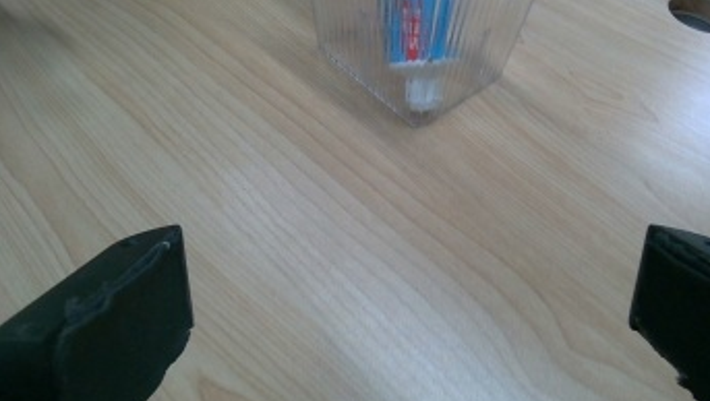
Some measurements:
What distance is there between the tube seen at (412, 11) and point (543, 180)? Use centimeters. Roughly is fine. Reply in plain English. 11 cm or so.
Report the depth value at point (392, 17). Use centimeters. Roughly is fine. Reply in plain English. It's roughly 23 cm from the lens.
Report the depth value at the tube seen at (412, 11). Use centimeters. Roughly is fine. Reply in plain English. That's 22 cm.
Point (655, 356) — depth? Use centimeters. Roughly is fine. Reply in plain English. I'd estimate 19 cm.
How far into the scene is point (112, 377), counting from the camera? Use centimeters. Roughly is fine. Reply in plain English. 6 cm.
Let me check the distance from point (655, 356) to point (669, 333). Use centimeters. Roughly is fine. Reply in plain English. Close to 14 cm.
